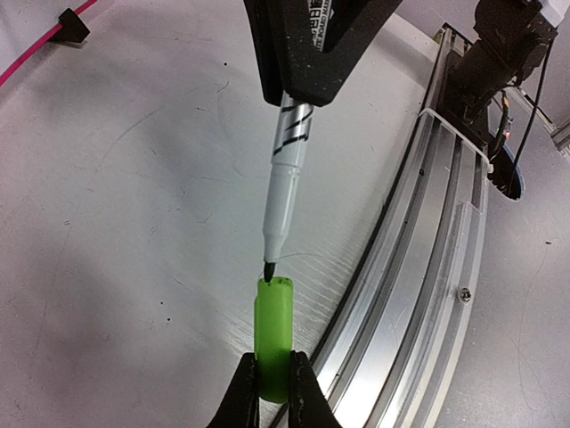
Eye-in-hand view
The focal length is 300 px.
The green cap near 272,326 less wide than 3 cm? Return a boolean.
True
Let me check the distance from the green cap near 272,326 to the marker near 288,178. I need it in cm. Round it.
Approx. 4 cm.
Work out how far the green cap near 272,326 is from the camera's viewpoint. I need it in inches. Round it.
Approx. 3 in.
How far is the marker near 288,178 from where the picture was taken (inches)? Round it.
Approx. 3 in.
